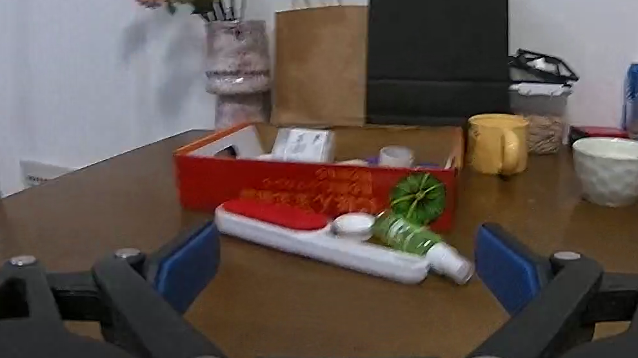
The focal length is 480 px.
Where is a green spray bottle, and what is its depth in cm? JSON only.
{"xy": [409, 238], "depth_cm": 42.1}
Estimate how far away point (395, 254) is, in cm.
39.8
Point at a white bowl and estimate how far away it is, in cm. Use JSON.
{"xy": [613, 170], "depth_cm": 51.9}
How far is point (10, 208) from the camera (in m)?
0.526
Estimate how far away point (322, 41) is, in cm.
93.7
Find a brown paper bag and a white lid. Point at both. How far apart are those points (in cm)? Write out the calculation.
Brown paper bag: pixel (319, 67), depth: about 93.8 cm
White lid: pixel (353, 223), depth: about 48.4 cm
Offset in the image plane: about 21.4 cm
Depth offset = 93.8 - 48.4 = 45.4 cm
Straight-line distance = sqrt(offset in the image plane^2 + depth offset^2) = sqrt(21.4^2 + 45.4^2) = 50.2 cm
